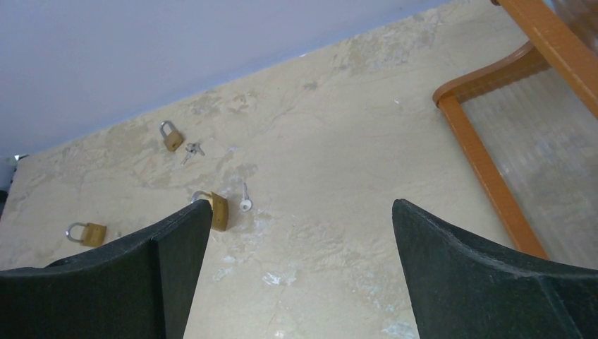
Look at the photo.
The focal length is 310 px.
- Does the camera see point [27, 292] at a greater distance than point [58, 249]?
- No
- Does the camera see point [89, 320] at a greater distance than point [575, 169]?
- No
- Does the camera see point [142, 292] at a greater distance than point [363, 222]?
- No
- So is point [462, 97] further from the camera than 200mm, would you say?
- Yes
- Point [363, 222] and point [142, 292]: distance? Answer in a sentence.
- Between point [363, 222] and point [142, 292], the distance is 310mm.
